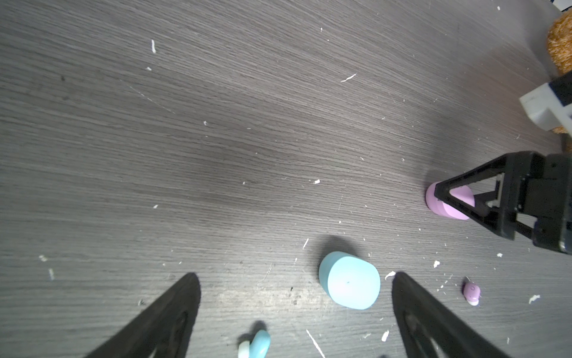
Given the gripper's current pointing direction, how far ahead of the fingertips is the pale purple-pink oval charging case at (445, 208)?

around 12.5 cm

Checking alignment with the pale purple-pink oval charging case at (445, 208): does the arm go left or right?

right

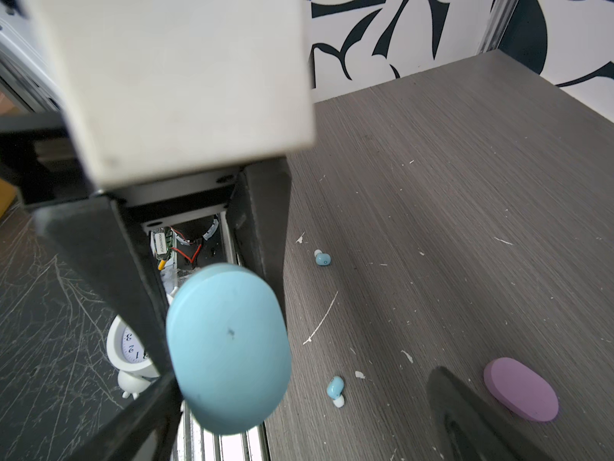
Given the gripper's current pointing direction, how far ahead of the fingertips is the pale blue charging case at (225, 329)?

around 0.8 cm

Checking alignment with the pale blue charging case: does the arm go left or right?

left

